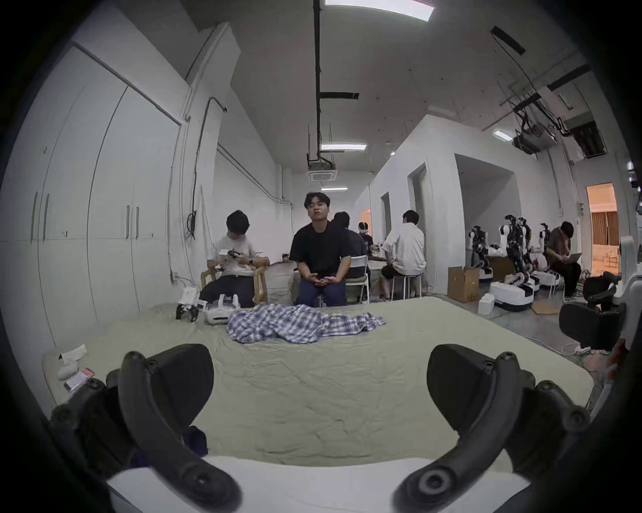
Work out whether point <382, 110> or point <445, 127> is the more distant one.
A: point <445, 127>
B: point <382, 110>
B: point <382, 110>
Say the depth of point <418, 190>.
A: 713 cm
B: 255 cm
C: 506 cm
D: 359 cm
D: 359 cm
How much extra depth does point <445, 186> have over point <256, 288>?
A: 52 cm
B: 173 cm
C: 95 cm
C: 95 cm
